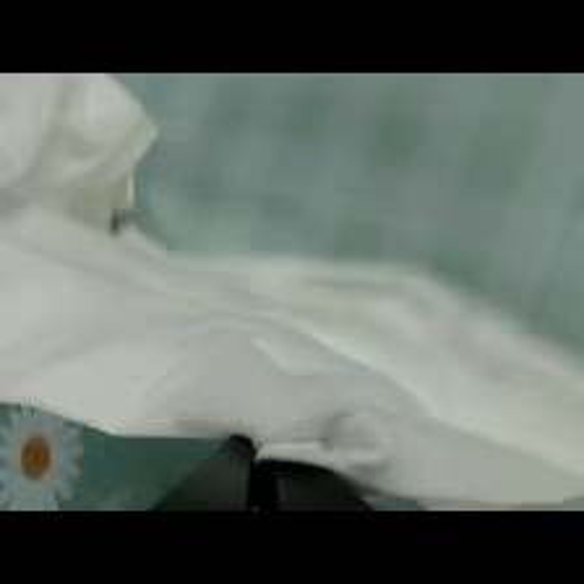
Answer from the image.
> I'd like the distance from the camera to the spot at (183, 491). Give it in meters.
0.140 meters, roughly.
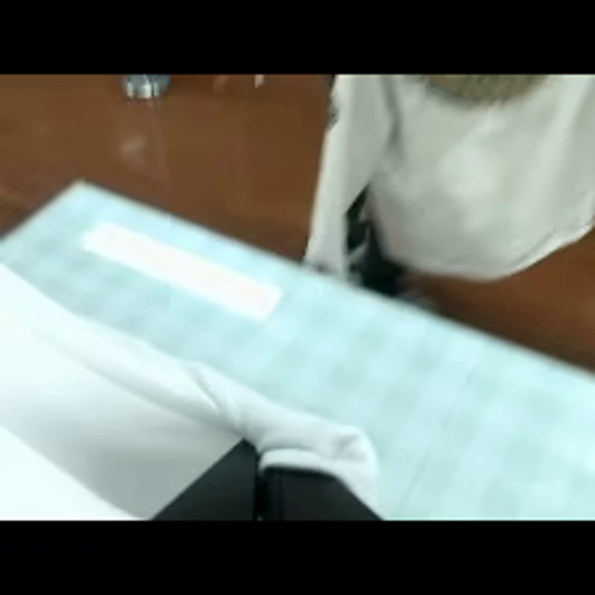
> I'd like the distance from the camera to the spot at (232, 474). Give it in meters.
0.157 meters, roughly.
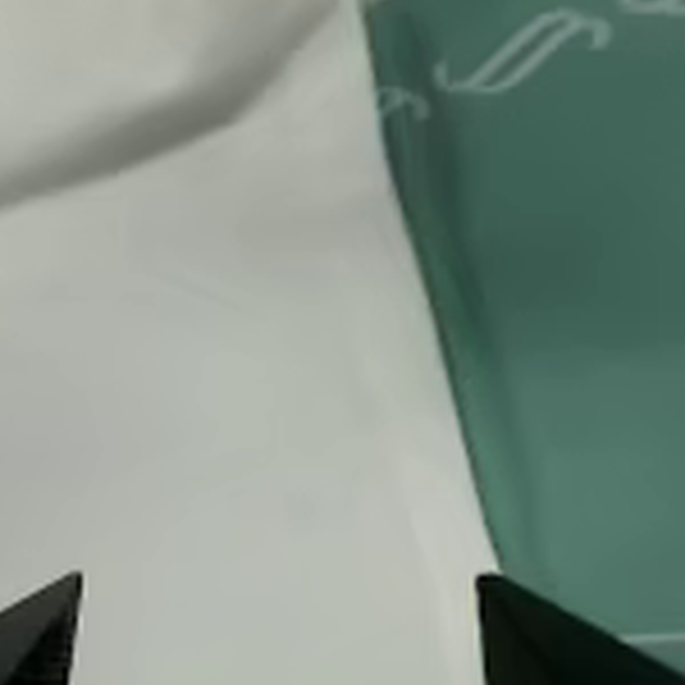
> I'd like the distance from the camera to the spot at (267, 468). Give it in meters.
0.265 meters, roughly.
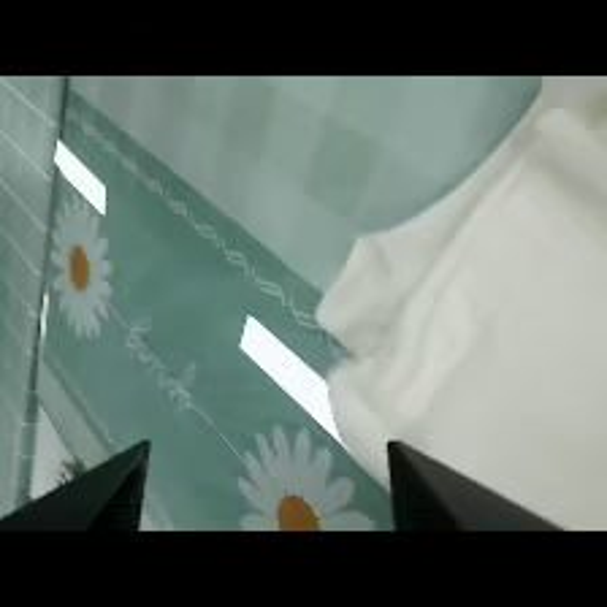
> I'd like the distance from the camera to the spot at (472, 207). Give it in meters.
0.254 meters, roughly.
